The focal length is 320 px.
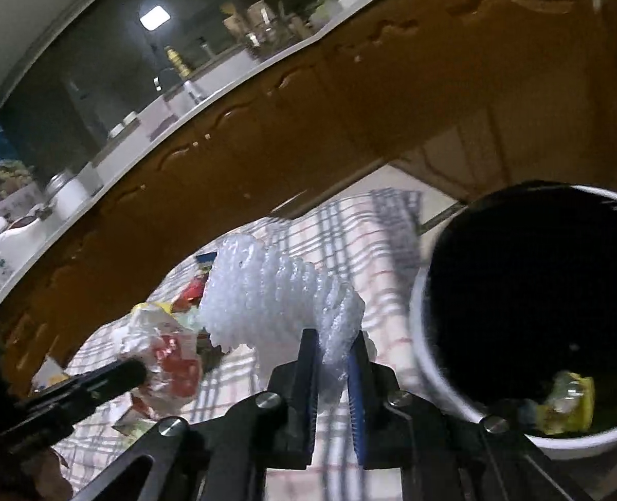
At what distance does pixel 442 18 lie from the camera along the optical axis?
0.480 m

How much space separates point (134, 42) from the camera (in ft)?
5.180

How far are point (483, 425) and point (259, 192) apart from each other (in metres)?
1.547

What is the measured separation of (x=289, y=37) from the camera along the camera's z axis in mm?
1509

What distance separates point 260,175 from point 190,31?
3.952ft

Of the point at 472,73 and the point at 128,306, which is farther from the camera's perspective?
the point at 128,306

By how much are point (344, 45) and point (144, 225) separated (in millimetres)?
1270

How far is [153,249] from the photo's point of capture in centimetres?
156.9

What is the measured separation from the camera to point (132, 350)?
0.185m

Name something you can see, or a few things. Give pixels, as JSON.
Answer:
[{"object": "yellow wrapper", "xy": [572, 400]}]

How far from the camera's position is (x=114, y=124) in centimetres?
178.8

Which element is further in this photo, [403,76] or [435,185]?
[435,185]

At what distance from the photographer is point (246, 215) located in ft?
5.203

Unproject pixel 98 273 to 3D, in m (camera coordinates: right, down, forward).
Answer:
(-0.965, 0.096, 1.224)

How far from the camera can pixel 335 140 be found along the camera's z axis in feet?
4.913

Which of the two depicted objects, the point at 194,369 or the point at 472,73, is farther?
the point at 472,73

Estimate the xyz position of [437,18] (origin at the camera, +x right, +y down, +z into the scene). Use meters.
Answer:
(0.258, -0.488, 0.490)

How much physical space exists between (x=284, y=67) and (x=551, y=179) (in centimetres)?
122.2
